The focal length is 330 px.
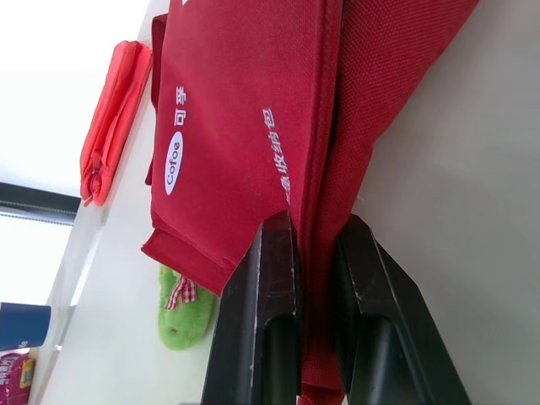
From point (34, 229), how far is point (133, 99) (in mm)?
574

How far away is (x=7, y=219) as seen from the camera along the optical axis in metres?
0.766

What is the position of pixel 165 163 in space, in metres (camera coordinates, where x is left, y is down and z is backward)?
(0.055, -0.020, -0.171)

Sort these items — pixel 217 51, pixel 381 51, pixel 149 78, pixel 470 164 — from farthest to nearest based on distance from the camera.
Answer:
pixel 149 78 → pixel 217 51 → pixel 470 164 → pixel 381 51

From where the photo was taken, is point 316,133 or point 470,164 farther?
point 470,164

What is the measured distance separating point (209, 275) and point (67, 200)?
79.4cm

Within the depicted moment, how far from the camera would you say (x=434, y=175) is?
0.318 ft

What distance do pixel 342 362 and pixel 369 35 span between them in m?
0.067

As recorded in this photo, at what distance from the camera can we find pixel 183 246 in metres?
0.169

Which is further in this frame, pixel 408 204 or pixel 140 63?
pixel 140 63

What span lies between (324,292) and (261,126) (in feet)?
0.183

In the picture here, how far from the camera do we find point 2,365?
54.3cm

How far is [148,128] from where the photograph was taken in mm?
379

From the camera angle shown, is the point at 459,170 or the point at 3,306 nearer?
the point at 459,170

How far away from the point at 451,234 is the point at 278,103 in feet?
0.197

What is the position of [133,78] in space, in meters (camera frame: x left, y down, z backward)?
(0.182, -0.165, -0.434)

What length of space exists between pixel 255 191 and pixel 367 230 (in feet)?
0.158

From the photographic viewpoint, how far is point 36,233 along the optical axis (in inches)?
31.49

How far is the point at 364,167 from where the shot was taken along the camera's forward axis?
73 millimetres

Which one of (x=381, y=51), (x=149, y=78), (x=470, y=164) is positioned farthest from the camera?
(x=149, y=78)

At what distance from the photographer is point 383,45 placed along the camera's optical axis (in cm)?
6.8

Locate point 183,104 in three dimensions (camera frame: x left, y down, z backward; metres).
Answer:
(0.043, -0.048, -0.160)

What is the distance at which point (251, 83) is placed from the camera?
0.105 meters
